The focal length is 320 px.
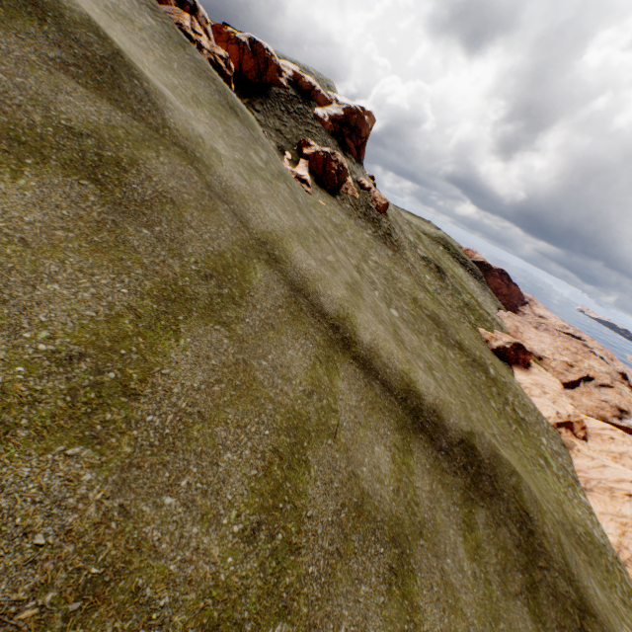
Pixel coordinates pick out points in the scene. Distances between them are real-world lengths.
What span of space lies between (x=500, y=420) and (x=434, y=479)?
19.1 m

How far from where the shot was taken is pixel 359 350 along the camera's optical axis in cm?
989

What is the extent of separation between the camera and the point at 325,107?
3831cm

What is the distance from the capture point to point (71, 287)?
432cm

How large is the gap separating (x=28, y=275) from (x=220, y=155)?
309 inches

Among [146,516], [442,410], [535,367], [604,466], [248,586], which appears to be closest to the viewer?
[146,516]

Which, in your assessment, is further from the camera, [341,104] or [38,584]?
[341,104]

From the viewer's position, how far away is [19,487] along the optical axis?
2.88 metres

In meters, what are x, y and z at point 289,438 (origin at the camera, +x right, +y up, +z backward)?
(-0.48, -2.26, -5.81)

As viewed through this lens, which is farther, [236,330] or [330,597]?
[236,330]

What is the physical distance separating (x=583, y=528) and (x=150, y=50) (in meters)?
34.0

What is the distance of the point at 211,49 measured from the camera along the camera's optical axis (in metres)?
19.2

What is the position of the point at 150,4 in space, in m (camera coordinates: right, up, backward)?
(-7.22, 13.60, -13.80)

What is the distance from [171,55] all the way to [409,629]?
63.4ft

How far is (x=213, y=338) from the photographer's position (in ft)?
19.0

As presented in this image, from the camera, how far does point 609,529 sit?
2391cm

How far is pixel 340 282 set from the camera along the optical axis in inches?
501

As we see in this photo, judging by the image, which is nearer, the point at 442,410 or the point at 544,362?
the point at 442,410

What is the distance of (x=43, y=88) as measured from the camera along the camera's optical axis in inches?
229

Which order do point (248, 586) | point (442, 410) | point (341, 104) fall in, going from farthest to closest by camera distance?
point (341, 104) → point (442, 410) → point (248, 586)

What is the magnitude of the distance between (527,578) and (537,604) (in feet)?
2.22

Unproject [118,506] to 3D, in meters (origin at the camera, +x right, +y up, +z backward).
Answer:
(-2.13, -2.05, -3.41)

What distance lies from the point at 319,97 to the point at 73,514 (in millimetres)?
45190
